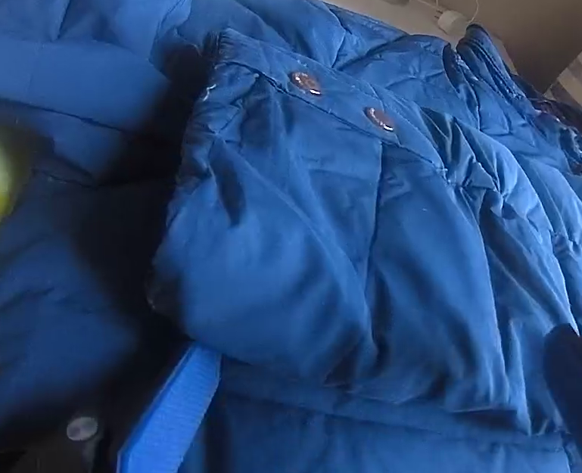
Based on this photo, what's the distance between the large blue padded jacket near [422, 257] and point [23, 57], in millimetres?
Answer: 129 mm
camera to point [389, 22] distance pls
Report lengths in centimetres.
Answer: 73.2 cm
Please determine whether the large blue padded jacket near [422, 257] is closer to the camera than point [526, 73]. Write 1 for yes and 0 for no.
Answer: 1
